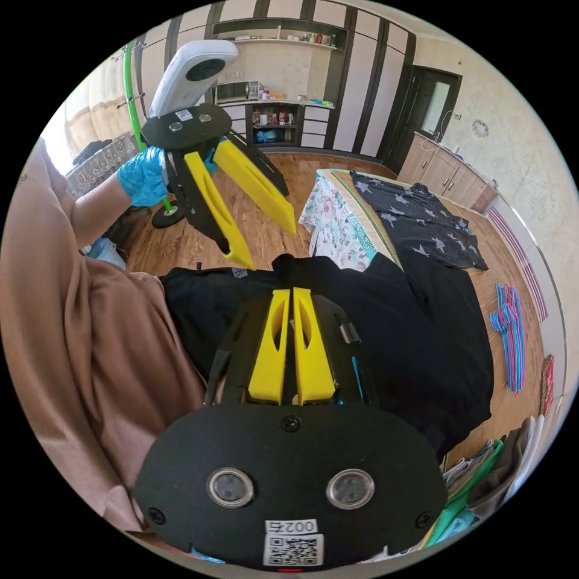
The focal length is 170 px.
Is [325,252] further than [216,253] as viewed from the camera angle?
No

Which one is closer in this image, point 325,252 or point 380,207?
point 380,207

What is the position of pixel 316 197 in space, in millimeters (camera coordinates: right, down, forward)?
(127, -483, 769)

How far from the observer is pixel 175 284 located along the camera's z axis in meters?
0.217

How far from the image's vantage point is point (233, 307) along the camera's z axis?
0.204 meters

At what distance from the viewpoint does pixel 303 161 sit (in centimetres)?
210.4

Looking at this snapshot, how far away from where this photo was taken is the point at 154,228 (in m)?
1.285

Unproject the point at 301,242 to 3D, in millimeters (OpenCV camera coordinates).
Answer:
(78, -393, 1260)

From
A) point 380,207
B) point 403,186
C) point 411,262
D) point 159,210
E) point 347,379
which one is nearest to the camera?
point 347,379

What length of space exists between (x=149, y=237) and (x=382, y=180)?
1924mm

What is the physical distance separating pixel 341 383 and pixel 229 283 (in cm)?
20.3

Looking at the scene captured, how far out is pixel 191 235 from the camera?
124.0 centimetres

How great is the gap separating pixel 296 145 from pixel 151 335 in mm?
3377

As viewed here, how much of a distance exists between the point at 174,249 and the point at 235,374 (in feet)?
4.876

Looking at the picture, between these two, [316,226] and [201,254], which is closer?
[316,226]

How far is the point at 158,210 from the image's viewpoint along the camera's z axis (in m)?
1.408

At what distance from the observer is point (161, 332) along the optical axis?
6.01 inches

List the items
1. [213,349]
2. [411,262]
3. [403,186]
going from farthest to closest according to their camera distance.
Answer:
[403,186], [411,262], [213,349]

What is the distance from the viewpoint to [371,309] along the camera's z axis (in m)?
0.269

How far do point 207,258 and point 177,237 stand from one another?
448mm

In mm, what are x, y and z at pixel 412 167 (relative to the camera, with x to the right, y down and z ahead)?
(1688, -1750, 1588)

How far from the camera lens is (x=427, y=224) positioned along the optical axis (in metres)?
0.549

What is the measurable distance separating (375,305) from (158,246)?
64.79 inches
